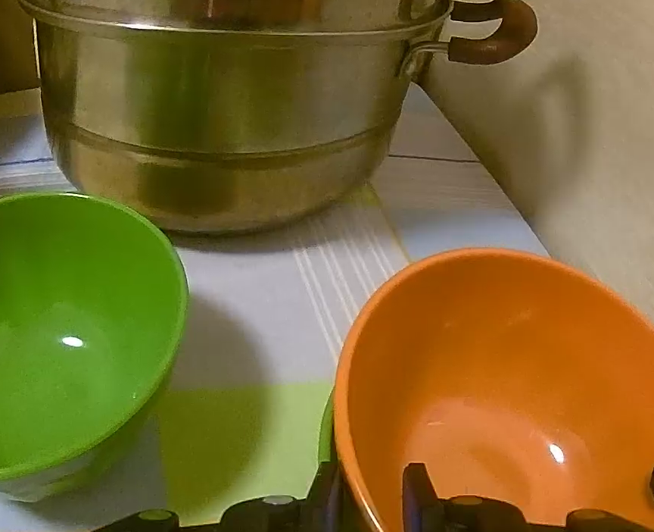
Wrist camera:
At which pixel can you see a tall steel steamer pot, and how far away, in inches? Don't guess: give 'none' if it isn't shown.
Answer: (x=225, y=84), 10.9 inches
Can you see a separate green bowl? Yes or no?
Answer: Yes.
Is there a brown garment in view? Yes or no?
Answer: No.
Quick one: depth of the point at (x=92, y=361) (inches)?
Answer: Depth: 10.4 inches.
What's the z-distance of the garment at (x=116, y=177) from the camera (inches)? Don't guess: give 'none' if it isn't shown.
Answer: none
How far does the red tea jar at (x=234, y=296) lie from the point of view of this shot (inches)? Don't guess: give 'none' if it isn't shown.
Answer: none
